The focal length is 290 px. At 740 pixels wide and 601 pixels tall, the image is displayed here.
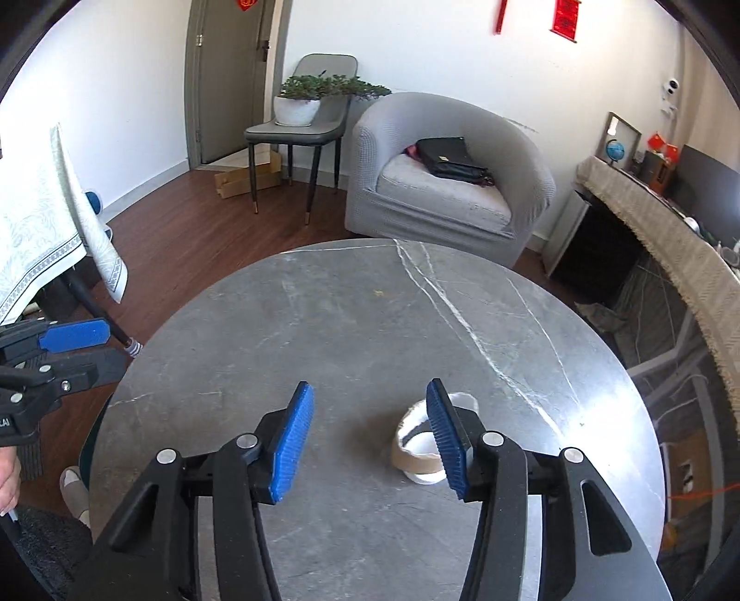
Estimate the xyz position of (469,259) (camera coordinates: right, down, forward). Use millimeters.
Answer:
(112, -59, 302)

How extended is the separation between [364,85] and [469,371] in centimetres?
133.3

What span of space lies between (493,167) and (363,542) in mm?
1252

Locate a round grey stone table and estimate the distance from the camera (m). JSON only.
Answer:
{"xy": [370, 324], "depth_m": 0.215}

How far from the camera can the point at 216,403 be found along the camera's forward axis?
15.2 cm

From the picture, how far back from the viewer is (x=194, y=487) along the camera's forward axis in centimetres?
6.0

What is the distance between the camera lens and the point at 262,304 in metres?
0.212

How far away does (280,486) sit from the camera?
0.222ft

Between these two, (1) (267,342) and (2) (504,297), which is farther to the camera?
(2) (504,297)

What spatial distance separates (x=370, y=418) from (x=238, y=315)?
0.124 metres

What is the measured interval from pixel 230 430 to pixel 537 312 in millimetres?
290

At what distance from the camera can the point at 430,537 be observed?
0.116 meters

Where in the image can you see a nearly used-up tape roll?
(417, 445)

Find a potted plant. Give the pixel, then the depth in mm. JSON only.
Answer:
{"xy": [300, 99], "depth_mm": 941}

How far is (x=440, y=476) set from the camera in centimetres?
13.7

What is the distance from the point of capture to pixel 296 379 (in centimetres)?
17.5

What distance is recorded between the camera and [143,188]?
4.487 ft

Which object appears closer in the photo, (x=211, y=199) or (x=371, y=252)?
(x=371, y=252)

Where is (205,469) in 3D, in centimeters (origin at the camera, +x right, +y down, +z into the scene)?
(-5.0, 4.8, 6.5)

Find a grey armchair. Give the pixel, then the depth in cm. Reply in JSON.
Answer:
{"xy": [453, 176], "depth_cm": 96.2}

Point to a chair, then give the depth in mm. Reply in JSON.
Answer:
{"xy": [310, 135], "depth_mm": 979}
